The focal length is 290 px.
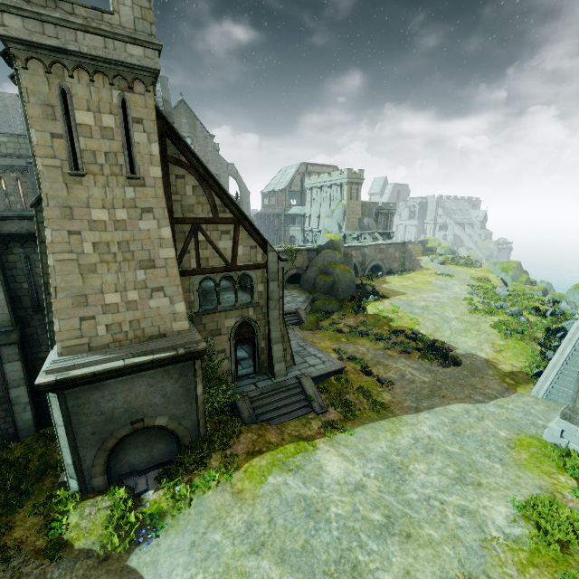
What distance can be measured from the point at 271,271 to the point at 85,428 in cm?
1024

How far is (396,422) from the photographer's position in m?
14.8

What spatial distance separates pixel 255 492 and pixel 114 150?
42.7 ft

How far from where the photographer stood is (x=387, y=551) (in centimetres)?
882

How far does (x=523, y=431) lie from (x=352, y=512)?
1028 centimetres

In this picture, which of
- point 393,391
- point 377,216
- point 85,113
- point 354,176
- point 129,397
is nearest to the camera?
point 85,113

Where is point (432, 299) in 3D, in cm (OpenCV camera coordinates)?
(1576, 114, 3181)

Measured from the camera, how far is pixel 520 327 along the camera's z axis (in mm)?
24828

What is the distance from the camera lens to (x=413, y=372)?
64.3 feet

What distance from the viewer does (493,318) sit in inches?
1046

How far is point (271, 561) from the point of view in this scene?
858 cm

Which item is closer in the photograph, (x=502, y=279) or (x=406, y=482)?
(x=406, y=482)

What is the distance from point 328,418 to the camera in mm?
15117

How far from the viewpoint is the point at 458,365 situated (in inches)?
796

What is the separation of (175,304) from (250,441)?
7031 mm

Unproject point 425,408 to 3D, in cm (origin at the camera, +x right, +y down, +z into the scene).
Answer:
(752, 657, 1598)

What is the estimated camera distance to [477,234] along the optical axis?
79.8m

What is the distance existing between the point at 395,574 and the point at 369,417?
7184mm

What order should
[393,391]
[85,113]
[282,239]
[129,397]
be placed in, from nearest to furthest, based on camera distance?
[85,113]
[129,397]
[393,391]
[282,239]

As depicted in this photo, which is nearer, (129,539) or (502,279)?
(129,539)

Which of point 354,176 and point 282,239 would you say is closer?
point 354,176

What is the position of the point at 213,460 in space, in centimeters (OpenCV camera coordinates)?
(-320, 714, 1212)

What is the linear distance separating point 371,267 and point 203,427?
4025 cm
